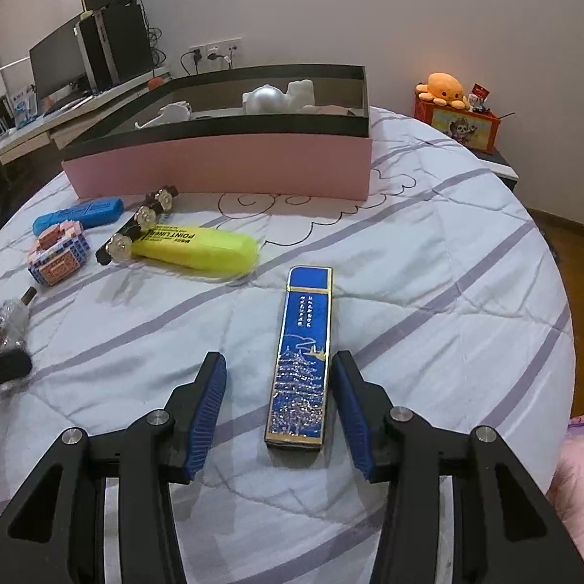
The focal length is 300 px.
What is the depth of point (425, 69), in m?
0.873
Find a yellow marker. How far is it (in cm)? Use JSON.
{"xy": [215, 252], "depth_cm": 15.3}
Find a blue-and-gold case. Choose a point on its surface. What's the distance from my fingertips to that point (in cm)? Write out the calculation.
Where the fingertips would meet: pixel (278, 368), depth ≈ 12.9 cm
Blue-and-gold case: pixel (299, 388), depth ≈ 10.4 cm
Ahead = object depth - fingertip depth = 10.4 - 12.9 = -2.5 cm
Right of the fingertips ≈ 0.7 cm
Down from the fingertips ≈ 0.1 cm
Straight-line distance = sqrt(ahead^2 + right^2 + down^2) = sqrt((-2.5)^2 + 0.7^2 + 0.1^2) = 2.6 cm
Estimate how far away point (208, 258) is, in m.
0.154
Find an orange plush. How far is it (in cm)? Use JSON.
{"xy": [442, 90], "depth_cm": 77.7}
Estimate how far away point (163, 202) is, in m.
0.191
